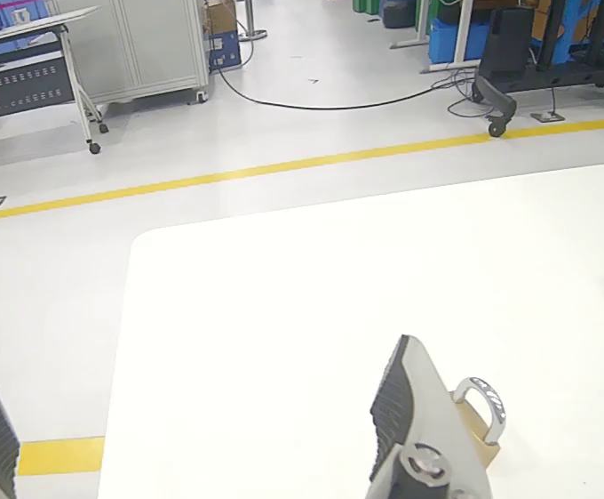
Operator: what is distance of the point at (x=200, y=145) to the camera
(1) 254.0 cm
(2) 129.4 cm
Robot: (1) 254.0 cm
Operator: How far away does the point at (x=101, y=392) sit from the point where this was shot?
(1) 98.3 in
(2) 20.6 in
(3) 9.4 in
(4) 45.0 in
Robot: (4) 45.0 in
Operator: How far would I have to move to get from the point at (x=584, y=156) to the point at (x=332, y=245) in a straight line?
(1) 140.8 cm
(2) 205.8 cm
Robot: (2) 205.8 cm
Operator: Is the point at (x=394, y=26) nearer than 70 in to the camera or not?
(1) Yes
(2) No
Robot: (2) No
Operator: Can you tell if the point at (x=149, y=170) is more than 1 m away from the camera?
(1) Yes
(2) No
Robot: (1) Yes
